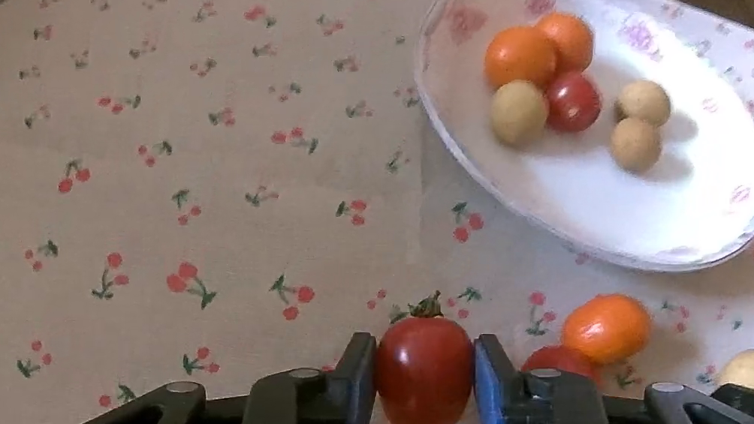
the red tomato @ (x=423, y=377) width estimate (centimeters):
3.0
